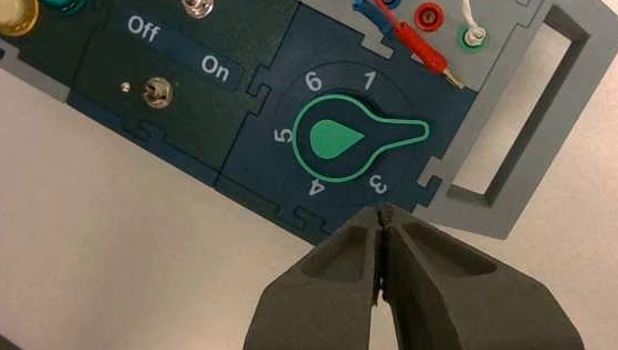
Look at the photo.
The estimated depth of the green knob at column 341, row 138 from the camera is 22 cm.
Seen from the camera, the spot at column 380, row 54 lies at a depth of 22 cm.
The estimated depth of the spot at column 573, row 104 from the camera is 21 cm.
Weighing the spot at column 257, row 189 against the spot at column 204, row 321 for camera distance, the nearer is the spot at column 257, row 189.
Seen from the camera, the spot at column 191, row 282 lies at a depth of 37 cm.
